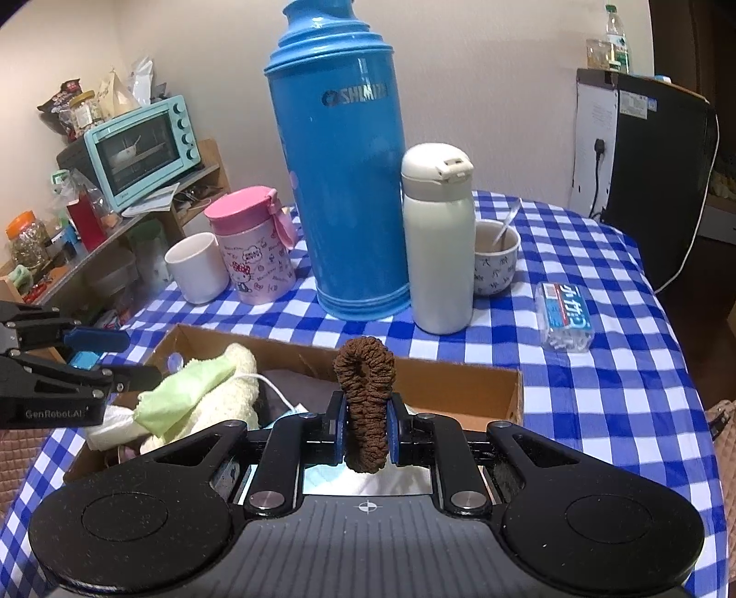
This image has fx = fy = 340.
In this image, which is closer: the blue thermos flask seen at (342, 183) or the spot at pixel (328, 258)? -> The blue thermos flask seen at (342, 183)
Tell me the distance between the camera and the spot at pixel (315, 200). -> 12.7 in
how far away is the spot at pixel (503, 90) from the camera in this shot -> 29.7 in
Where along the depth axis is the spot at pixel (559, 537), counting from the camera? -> 1.6 in
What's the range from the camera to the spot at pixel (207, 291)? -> 18.1 in
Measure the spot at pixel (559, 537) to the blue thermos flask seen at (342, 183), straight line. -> 12.1 in
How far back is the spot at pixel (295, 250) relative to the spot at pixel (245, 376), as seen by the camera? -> 12.0 in
